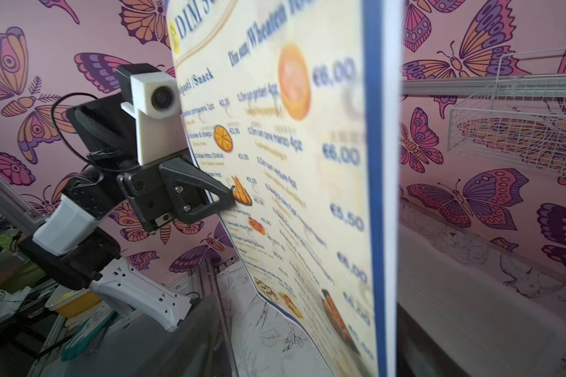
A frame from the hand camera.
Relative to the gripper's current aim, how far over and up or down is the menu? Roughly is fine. Left: 3 centimetres, up: 10 centimetres.
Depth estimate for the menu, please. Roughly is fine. 10 centimetres.
